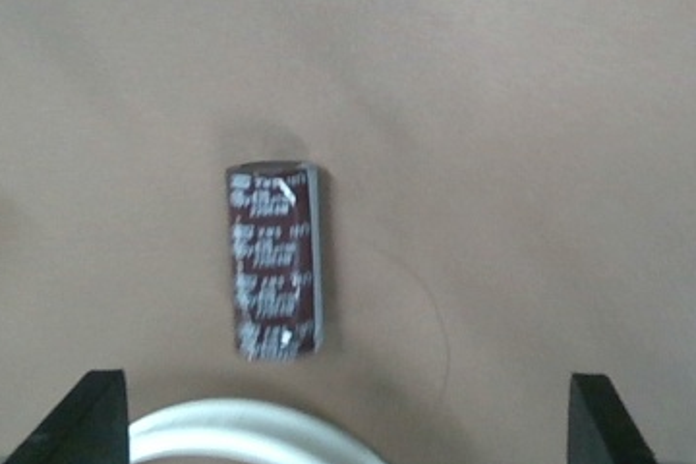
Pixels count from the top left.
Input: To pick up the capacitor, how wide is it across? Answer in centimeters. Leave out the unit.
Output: 2.8
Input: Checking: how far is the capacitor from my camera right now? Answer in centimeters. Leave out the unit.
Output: 23.9
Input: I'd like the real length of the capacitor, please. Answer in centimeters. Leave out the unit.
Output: 6.5
